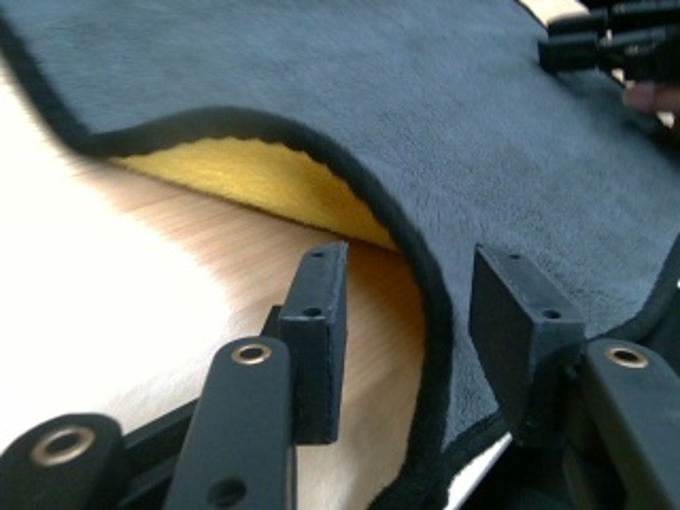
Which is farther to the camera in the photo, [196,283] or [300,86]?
[300,86]

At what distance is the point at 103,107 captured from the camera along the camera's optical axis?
0.17 m

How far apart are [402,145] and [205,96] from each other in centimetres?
8.7

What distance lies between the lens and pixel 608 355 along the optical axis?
0.07 meters

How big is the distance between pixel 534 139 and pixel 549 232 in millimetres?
75

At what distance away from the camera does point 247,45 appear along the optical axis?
21.7cm

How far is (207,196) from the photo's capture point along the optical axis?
17.3 cm

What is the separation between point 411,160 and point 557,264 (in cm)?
8.0

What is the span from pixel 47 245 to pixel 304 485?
0.341 ft

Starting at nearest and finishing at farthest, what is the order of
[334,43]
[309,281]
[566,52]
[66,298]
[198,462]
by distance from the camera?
[198,462] < [309,281] < [66,298] < [334,43] < [566,52]

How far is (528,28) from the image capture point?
0.36 m

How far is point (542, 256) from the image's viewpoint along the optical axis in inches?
7.79

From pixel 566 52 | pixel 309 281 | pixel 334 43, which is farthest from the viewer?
pixel 566 52

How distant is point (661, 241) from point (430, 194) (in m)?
0.14

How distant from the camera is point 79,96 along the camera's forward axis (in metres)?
0.17

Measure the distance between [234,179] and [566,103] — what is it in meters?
0.24

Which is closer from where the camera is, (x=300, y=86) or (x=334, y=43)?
(x=300, y=86)

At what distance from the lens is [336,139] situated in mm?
199

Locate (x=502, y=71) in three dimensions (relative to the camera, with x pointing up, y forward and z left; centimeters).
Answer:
(12.1, 29.6, -10.7)

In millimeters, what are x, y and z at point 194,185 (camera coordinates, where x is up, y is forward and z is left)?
(25, 169, 52)

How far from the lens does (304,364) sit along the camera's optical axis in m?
0.08

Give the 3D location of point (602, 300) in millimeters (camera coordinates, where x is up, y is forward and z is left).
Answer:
(-20, 192, -113)

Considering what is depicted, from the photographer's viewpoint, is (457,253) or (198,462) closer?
(198,462)
